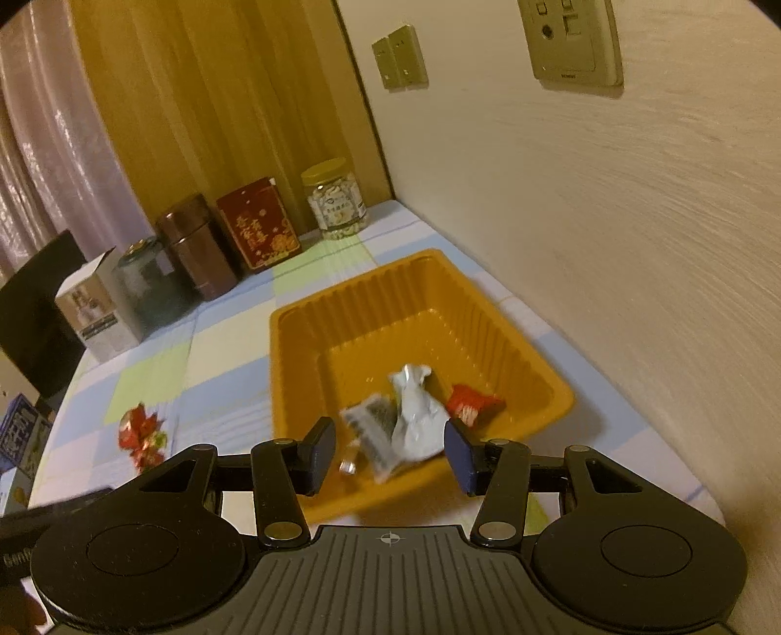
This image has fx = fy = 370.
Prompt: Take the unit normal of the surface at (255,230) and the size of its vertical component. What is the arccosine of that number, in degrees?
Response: 89

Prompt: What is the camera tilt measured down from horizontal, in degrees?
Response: 37

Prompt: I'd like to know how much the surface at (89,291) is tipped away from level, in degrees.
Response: 90

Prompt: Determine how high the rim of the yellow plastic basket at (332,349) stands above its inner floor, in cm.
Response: 7

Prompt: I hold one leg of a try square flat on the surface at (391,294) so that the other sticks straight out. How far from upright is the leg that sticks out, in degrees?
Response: 75

